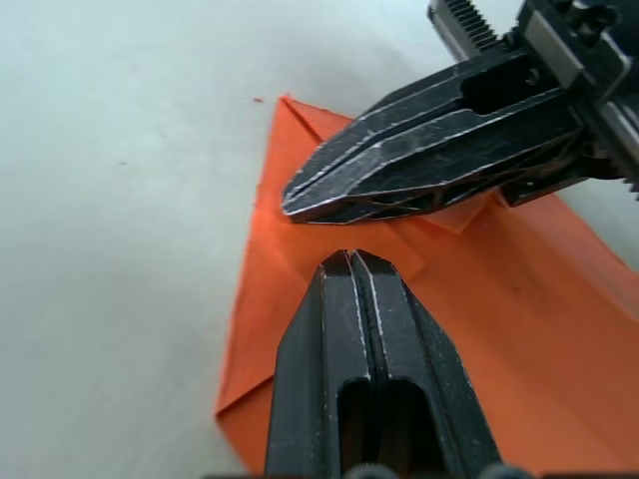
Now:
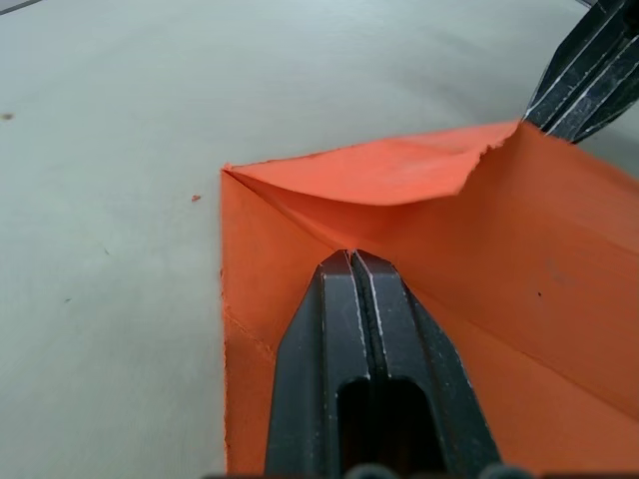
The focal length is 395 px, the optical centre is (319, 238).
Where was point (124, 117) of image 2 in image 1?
[200, 21]
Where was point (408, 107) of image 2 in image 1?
hidden
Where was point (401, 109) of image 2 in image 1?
hidden
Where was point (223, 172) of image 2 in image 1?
[281, 100]
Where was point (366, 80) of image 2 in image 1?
[433, 59]
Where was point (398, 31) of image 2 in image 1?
hidden
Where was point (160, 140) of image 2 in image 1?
[229, 53]
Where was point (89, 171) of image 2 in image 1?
[158, 61]
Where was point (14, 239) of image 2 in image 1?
[80, 100]
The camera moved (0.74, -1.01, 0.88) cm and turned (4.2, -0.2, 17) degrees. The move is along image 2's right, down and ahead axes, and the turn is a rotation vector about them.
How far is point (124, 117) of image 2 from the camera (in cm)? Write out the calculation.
Same point in image 1: (200, 21)
Lens distortion: small
Corrected for the turn = (200, 21) rotated by (-4.2, 0.2, -17) degrees = (153, 99)
Shift in x = 153 - 124 = 29 px
Pixels from centre = 153 - 319 = -166 px
Depth = (focal length * move right - pixels from centre * move ahead) / shift = (395 * 0.74 - (-166) * 0.88) / 29 = (292.3 - (-146.08)) / 29 = 438.38 / 29 = 15.1 cm
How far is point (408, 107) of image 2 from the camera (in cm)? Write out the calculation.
Same point in image 1: hidden, so can't triangulate
Depth ~ 16.7 cm
